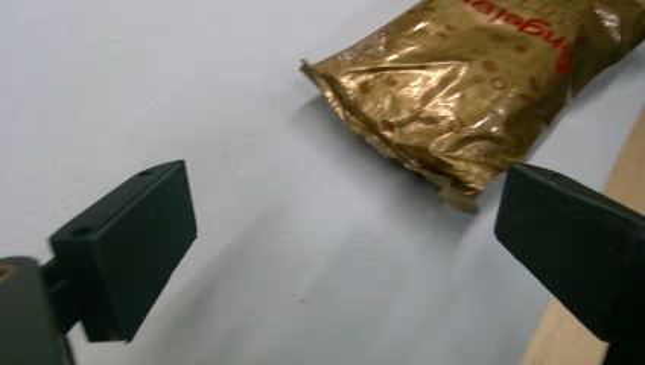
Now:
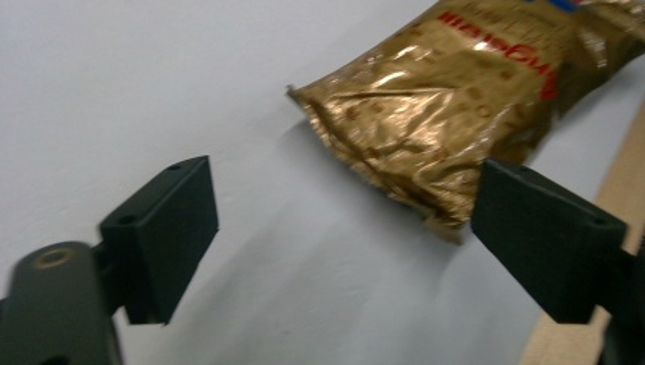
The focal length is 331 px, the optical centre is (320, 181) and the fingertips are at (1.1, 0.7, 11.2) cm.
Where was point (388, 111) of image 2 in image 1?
[402, 85]
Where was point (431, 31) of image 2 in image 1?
[444, 7]
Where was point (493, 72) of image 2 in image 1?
[508, 45]
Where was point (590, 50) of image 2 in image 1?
[606, 25]
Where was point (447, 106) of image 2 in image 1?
[462, 78]
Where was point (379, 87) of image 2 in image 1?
[392, 61]
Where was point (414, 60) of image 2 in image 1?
[427, 34]
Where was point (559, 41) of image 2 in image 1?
[573, 16]
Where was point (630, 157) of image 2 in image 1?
[642, 138]
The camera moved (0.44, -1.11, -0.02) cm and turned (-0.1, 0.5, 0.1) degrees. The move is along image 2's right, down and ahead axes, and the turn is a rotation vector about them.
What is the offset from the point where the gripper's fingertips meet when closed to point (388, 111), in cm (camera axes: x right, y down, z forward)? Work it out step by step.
Same point in image 1: (402, 85)
Lens distortion: small
Corrected for the turn = (402, 85) rotated by (0.1, -0.5, -0.1) degrees = (399, 84)
Parallax in y = 84 - 111 = -27 px
Pixels from centre = 84 - 181 = -97 px
Depth = (focal length * move down - pixels from centre * move ahead) / parallax = (331 * (-1.11) - (-97) * (-0.02)) / (-27) = (-367.41 - 1.94) / (-27) = -369.35 / (-27) = 13.7 cm
Right of the camera = (x - centre x) * depth / focal length = (388 - 320) * 13.7 / 331 = 2.8 cm
Down from the camera = (y - centre y) * depth / focal length = (111 - 181) * 13.7 / 331 = -2.9 cm
From the fingertips = (right, down, depth) - fingertips = (2.8, -2.9, 13.7) - (1.1, 0.7, 11.2) = (1.7, -3.6, 2.5) cm
If I closed now, would that point be between the fingertips? no
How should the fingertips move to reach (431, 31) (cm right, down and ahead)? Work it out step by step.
Same point in image 1: (444, 7)
Lens distortion: small
Corrected for the turn = (444, 7) rotated by (0.1, -0.5, -0.1) degrees = (441, 7)
Parallax in y = 7 - 31 = -24 px
Pixels from centre = 7 - 181 = -174 px
Depth = (focal length * move down - pixels from centre * move ahead) / parallax = (331 * (-1.11) - (-174) * (-0.02)) / (-24) = (-367.41 - 3.48) / (-24) = -370.89 / (-24) = 15.5 cm
Right of the camera = (x - centre x) * depth / focal length = (431 - 320) * 15.5 / 331 = 5.2 cm
Down from the camera = (y - centre y) * depth / focal length = (31 - 181) * 15.5 / 331 = -7.0 cm
From the fingertips = (right, down, depth) - fingertips = (5.2, -7.0, 15.5) - (1.1, 0.7, 11.2) = (4.1, -7.7, 4.3) cm
If I closed now, would that point be between the fingertips? no
